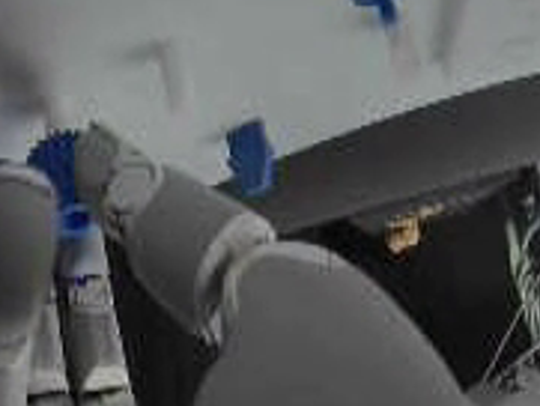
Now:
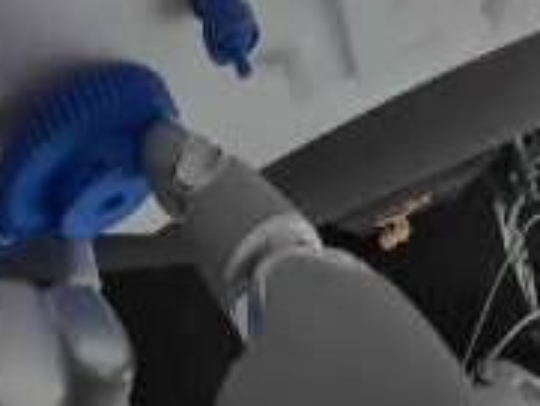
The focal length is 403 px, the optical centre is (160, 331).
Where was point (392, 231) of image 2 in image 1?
[401, 235]
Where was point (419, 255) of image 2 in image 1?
[435, 260]
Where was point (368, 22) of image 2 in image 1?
[480, 8]
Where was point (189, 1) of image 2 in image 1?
out of view
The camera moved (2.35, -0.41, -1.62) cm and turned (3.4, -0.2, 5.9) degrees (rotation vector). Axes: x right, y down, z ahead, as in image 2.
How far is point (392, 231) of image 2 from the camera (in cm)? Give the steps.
Same point in image 1: (401, 235)
Lens distortion: too large to triangulate
Estimated depth ≈ 167.8 cm
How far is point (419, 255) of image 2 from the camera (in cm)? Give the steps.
Same point in image 1: (435, 260)
Lens distortion: too large to triangulate
Estimated depth ≈ 205.7 cm
